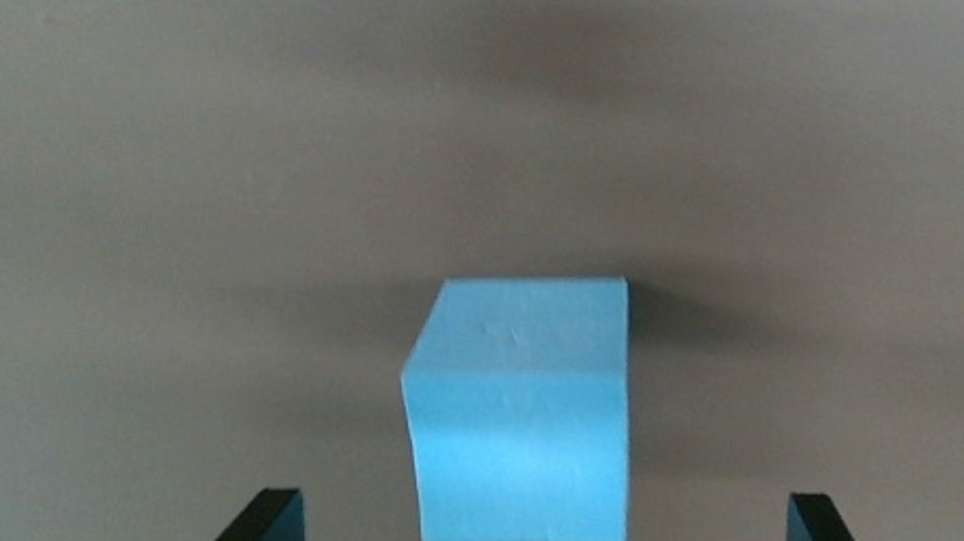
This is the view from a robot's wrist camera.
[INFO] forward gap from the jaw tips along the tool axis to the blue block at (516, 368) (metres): 0.066
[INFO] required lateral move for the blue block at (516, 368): left
